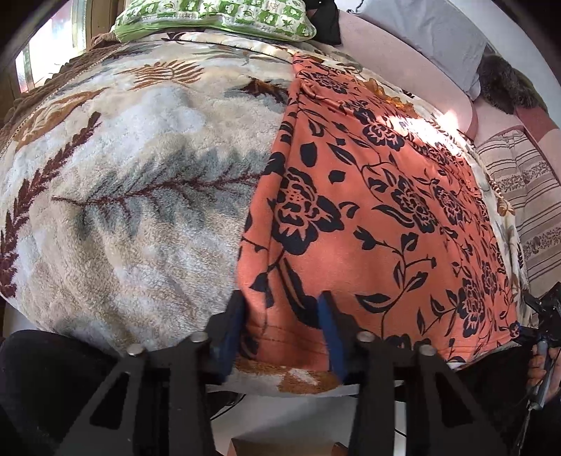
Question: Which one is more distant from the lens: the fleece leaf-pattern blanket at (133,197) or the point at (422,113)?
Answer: point at (422,113)

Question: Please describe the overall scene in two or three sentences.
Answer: An orange cloth with a dark floral print lies on a pale, fuzzy blanket decorated with brown and reddish leaf shapes. Several pillows or cushions, including a green patterned one and a striped one, are arranged around the far and right edges. Dark gripper fingers are visible in the foreground, and part of a hand can be seen at the right edge.

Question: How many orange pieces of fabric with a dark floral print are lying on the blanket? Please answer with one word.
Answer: One

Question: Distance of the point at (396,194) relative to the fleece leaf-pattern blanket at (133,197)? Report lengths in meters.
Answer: 0.229

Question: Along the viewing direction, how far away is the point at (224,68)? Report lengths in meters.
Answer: 0.232

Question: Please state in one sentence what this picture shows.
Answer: The picture shows an orange floral cloth laid out on a leaf-patterned blanket, with black gripper fingers in the foreground.

